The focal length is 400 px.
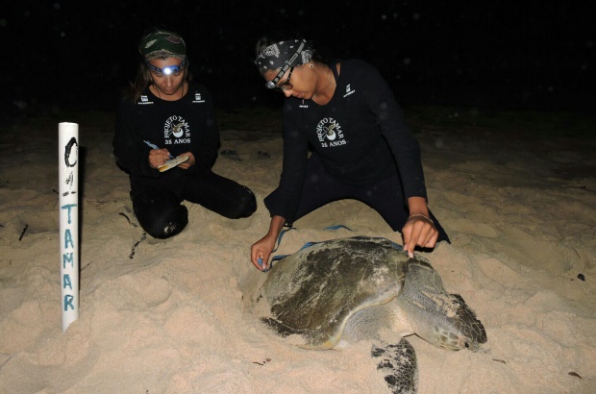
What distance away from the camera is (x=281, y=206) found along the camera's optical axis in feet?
6.75

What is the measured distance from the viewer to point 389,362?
1.33 m

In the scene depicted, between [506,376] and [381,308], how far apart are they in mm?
475

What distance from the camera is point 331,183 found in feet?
7.80

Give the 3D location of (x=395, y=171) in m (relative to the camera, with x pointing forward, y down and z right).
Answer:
(2.32, -0.15, 0.57)

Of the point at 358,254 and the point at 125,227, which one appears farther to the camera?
the point at 125,227

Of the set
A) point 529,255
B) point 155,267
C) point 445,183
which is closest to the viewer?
point 155,267

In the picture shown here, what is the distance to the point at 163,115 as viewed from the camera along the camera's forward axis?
238cm

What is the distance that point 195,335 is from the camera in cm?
145

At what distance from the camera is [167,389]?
124cm

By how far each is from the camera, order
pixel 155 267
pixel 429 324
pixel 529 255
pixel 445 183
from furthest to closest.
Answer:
pixel 445 183 > pixel 529 255 > pixel 155 267 > pixel 429 324

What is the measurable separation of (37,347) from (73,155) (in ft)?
2.53

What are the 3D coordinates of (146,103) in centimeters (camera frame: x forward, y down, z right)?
(232, -55, -88)

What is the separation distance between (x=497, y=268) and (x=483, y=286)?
193 millimetres

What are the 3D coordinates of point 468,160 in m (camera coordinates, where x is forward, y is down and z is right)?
(3.69, -0.34, 1.59)

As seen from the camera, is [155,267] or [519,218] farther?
[519,218]

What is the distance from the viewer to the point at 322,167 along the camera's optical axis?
7.94ft

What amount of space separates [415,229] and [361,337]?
462 mm

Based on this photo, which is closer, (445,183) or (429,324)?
(429,324)

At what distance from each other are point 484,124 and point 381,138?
3.97m

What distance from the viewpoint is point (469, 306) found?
1.69m

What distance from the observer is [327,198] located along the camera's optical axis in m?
2.41

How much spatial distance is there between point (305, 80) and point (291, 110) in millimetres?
378
